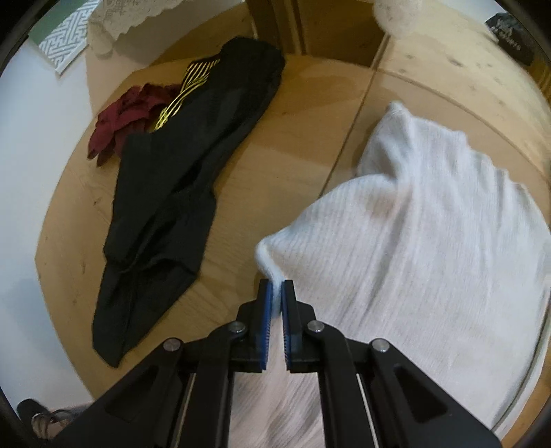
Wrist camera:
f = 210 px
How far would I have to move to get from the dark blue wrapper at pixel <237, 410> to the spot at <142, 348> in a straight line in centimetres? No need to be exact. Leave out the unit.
not found
The white garment at pixel <413, 224> is how far from the camera in centimetres? No need to be exact. Leave out the unit.
13
